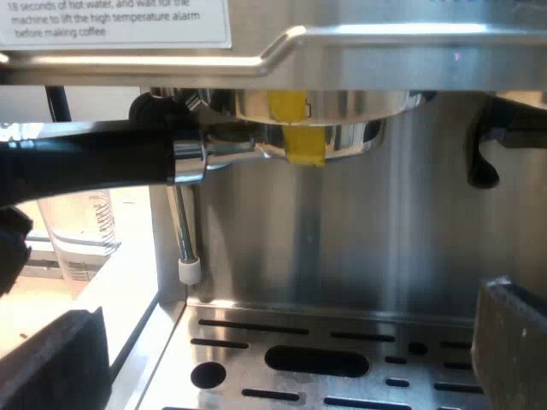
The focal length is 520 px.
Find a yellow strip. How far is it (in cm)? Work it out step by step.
Position in the image: (295, 137)
Opposite edges: (285, 146), (326, 146)
Apparent size = 326 − 285 = 41 px
True size ≈ 1.7 cm
Distance = focal length × true size / apparent size = 520 × 1.7 / 41 = 21.6 cm
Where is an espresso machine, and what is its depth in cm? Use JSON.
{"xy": [342, 231], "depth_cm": 29.5}
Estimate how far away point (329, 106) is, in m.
0.166
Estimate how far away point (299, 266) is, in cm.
31.0
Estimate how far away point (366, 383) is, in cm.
27.2
